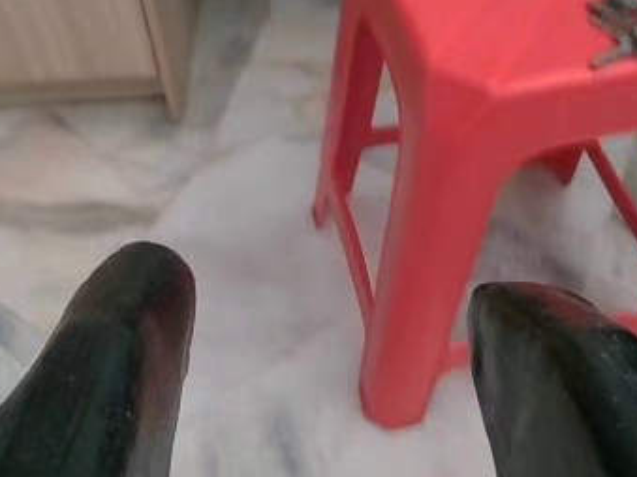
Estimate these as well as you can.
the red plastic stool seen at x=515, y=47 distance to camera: 557 millimetres.
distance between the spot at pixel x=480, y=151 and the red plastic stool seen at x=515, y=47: 79 millimetres.
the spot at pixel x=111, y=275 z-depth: 86 millimetres.
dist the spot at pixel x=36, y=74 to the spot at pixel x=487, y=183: 744 millimetres.
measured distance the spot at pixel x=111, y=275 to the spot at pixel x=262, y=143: 1048 millimetres.
